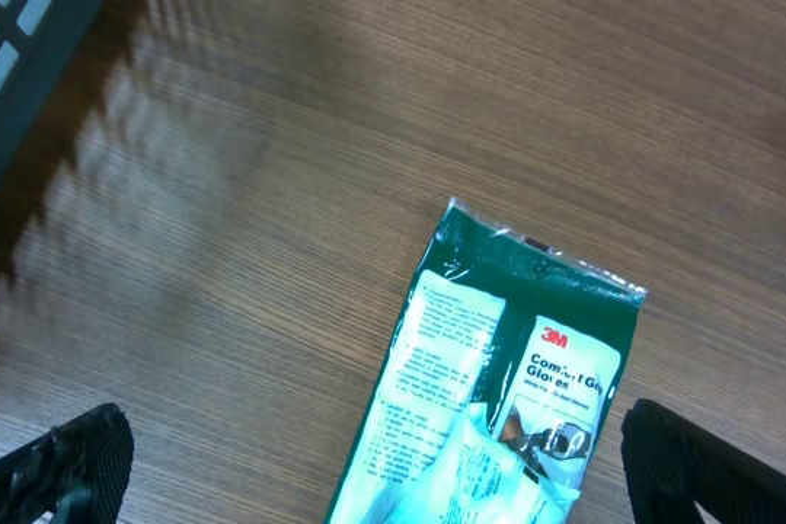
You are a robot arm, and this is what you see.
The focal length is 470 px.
Would lining up on the long green packet near (511, 341) mean heading right? -> Yes
would 23 centimetres of forward travel leave the gripper short of the long green packet near (511, 341) -> No
